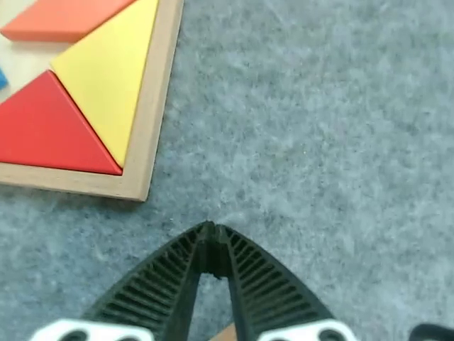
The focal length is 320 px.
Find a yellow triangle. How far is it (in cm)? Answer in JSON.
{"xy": [100, 70], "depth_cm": 15.5}
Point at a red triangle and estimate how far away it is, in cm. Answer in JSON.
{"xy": [46, 131], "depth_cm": 15.0}
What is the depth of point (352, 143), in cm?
14.5
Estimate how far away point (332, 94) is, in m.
0.151
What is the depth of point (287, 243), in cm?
13.9
